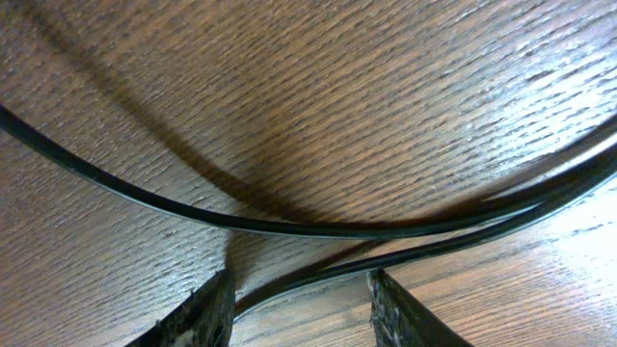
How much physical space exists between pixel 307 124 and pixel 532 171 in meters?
0.056

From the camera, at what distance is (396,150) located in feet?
0.245

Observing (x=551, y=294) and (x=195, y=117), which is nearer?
(x=195, y=117)

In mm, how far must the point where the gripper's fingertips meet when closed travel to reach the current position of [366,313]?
24

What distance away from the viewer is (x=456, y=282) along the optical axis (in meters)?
0.094

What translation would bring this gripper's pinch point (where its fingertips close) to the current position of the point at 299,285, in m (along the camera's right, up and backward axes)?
(-0.002, 0.000, -0.002)

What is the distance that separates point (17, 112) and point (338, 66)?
0.076m

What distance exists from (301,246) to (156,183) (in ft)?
0.140

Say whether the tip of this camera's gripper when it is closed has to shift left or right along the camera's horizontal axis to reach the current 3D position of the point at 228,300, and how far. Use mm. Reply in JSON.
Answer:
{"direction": "left", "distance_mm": 22}

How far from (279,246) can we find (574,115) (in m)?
0.078

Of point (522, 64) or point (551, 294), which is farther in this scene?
point (551, 294)

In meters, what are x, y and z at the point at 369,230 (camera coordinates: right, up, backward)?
(0.017, -0.016, -0.085)

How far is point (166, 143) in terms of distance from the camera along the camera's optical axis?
76 millimetres

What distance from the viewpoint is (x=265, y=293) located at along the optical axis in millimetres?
99

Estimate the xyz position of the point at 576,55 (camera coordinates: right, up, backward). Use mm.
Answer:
(55, 24, -63)

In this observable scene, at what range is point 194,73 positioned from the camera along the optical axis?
68mm

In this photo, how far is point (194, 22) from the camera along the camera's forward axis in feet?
0.207

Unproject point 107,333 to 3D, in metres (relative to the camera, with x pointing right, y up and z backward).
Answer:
(-0.072, -0.058, -0.113)

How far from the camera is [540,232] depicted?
0.084 meters

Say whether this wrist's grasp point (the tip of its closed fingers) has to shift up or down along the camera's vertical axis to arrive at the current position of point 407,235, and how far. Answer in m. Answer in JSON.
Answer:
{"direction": "up", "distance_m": 0.018}

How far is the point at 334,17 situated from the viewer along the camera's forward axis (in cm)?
6.2

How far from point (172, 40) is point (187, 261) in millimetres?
62

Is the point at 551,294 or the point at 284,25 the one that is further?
the point at 551,294

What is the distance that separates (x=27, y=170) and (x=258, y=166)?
62 mm

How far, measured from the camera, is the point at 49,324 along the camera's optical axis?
0.112m
